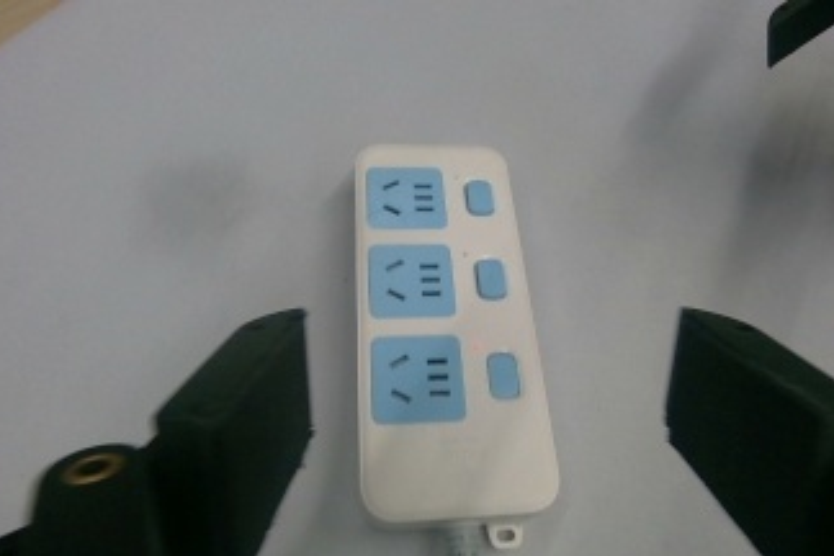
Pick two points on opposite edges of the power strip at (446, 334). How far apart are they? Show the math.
Actual size ≈ 6.9 cm
Opposite edges: (358, 338), (533, 331)
Apparent size = √((533 − 358)² + (338 − 331)²) = 175 px
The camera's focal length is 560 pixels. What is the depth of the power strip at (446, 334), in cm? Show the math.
Depth = focal length × actual size / apparent size = 560 × 6.9 / 175 = 22.1 cm
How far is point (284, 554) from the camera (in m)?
0.206
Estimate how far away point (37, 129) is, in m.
0.285
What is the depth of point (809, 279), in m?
0.283
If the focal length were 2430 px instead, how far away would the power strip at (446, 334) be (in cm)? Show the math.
Depth = focal length × actual size / apparent size = 2430 × 6.9 / 175 = 95.8 cm
